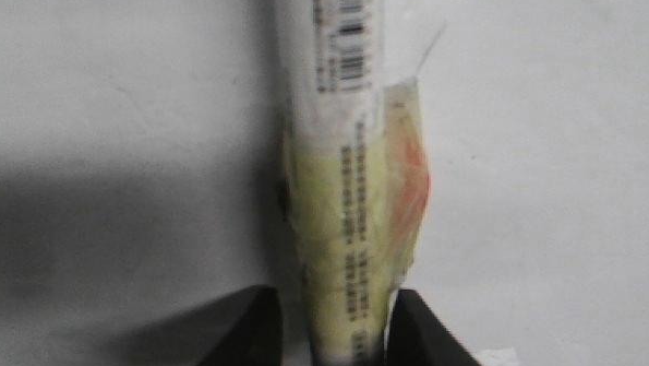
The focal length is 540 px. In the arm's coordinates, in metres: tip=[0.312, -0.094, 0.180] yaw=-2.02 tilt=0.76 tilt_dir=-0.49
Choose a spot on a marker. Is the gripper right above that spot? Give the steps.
Marker: at (353, 219)
Where the gripper would land: (336, 328)
Error right in the image ≈ -0.001 m
Error up in the image ≈ 0.013 m
Image right, in the arm's axes = (cos(yaw), sin(yaw)) = (cos(-2.02), sin(-2.02)) = (-0.434, -0.901)
Image up, in the arm's axes = (-sin(yaw), cos(yaw)) = (0.901, -0.434)
Move = error right × image right + error up × image up = -0.001 × (-0.434, -0.901) + 0.013 × (0.901, -0.434) = (0.012, -0.005) m
Target = tip + move = (0.312, -0.094) + (0.012, -0.005) = (0.324, -0.099) m
Length of the move = √(0.012² + (-0.005)²) = 0.013 m
Lined up (within 0.02 m)? 0.013 < 0.02, so yes
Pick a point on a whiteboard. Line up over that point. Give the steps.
Whiteboard: at (555, 209)
Where the gripper would land: (336, 328)
Error right in the image ≈ 0.051 m
Error up in the image ≈ 0.029 m
Image right, in the arm's axes = (cos(yaw), sin(yaw)) = (cos(-2.02), sin(-2.02)) = (-0.434, -0.901)
Image up, in the arm's axes = (-sin(yaw), cos(yaw)) = (0.901, -0.434)
Move = error right × image right + error up × image up = 0.051 × (-0.434, -0.901) + 0.029 × (0.901, -0.434) = (0.004, -0.059) m
Target = tip + move = (0.312, -0.094) + (0.004, -0.059) = (0.316, -0.153) m
Length of the move = √(0.004² + (-0.059)²) = 0.059 m
Lined up before moving (within 0.02 m)? 0.059 ≥ 0.02, so no
